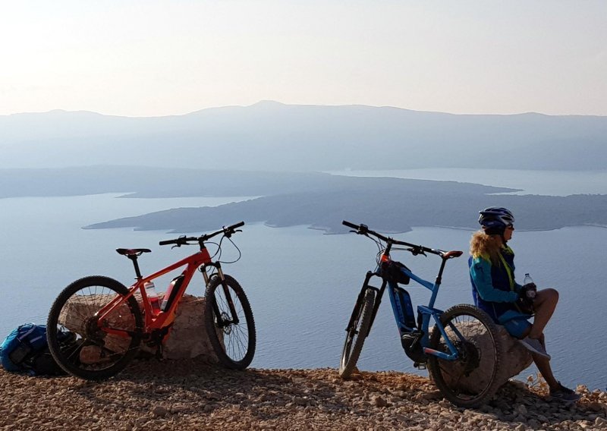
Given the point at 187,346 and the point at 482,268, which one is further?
the point at 187,346

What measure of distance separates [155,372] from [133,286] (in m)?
0.88

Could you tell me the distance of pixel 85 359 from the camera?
273 inches

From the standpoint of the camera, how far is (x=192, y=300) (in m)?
7.35

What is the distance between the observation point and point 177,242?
6.84m

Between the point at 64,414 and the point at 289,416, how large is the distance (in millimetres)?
1735

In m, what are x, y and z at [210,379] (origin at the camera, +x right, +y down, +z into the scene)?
(-0.85, 1.49, 6.70)

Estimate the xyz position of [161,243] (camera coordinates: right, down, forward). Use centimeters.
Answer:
(-125, 25, 649)

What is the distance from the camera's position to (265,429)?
208 inches

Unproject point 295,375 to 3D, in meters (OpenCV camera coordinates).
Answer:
(-0.08, 1.51, 6.95)

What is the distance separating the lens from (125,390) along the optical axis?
20.6 feet

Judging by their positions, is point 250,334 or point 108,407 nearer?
point 108,407

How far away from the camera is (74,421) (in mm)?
5523

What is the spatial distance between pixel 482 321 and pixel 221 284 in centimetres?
265

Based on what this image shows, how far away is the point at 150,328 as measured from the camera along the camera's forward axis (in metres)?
6.83

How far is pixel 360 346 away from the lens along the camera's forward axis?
6844mm

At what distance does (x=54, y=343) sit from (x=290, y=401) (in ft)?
6.99

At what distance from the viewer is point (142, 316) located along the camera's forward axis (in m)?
6.79

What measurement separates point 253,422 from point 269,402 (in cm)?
55

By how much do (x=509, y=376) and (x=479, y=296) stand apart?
0.71 m
